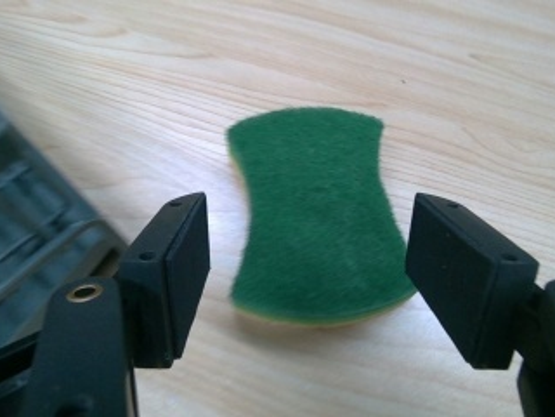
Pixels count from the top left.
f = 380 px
depth to point (x=463, y=251) - 0.08 meters
depth reading for point (x=71, y=66) - 0.24 meters
sensor-to-point (x=434, y=42) distance - 0.25 meters
nearer item, point (x=314, y=112) vs point (x=191, y=374) - Point (x=191, y=374)
